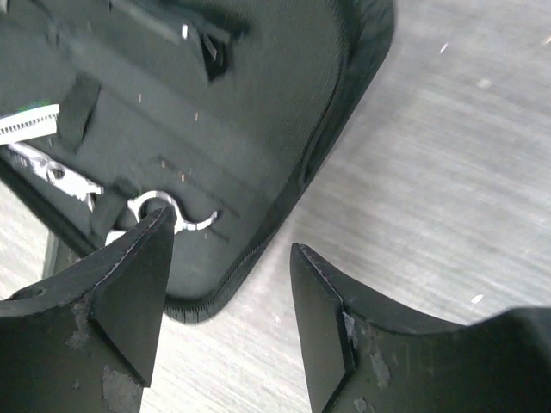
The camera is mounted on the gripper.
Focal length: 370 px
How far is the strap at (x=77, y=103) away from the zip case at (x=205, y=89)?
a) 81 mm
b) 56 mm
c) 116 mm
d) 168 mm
a)
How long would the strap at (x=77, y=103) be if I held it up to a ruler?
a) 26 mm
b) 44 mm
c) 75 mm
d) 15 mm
b)
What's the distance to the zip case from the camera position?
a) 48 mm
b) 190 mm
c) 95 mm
b)
